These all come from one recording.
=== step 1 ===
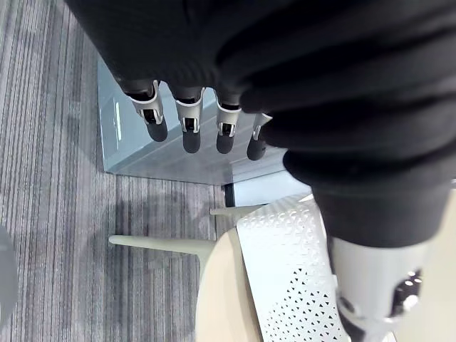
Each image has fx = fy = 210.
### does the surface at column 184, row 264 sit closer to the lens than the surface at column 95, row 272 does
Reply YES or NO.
NO.

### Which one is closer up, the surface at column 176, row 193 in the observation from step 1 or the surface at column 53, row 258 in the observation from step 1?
The surface at column 53, row 258 in the observation from step 1.

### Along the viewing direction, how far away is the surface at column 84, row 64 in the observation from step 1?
Around 589mm.

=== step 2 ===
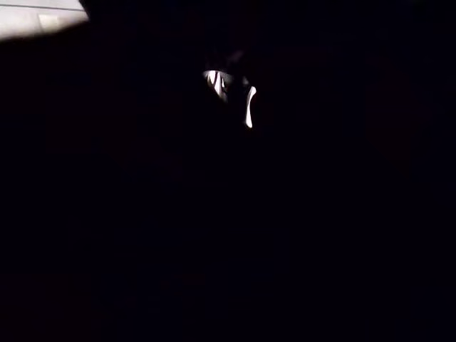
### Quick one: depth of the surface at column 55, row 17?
Around 77mm.

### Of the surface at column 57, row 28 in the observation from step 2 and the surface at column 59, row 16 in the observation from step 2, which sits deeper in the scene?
The surface at column 59, row 16 in the observation from step 2.

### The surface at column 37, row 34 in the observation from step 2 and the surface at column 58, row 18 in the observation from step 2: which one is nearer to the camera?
The surface at column 37, row 34 in the observation from step 2.

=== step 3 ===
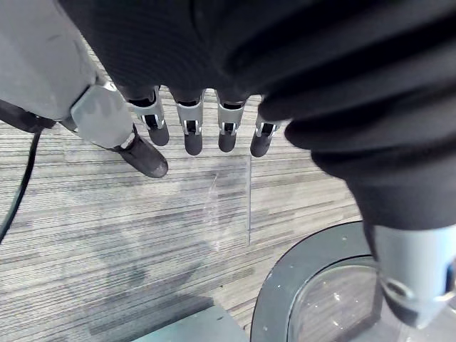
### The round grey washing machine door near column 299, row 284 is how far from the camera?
Around 424mm.

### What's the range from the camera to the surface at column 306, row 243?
Around 467mm.

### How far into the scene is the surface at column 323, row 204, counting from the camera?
Around 877mm.

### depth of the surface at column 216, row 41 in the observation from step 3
Around 65mm.

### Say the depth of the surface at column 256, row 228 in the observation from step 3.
Around 719mm.

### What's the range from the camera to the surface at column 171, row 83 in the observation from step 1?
Around 87mm.

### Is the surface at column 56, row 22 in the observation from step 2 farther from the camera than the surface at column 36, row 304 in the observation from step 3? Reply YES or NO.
NO.

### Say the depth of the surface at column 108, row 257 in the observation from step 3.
Around 503mm.

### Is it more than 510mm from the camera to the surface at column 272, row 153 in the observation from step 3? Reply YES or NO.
YES.

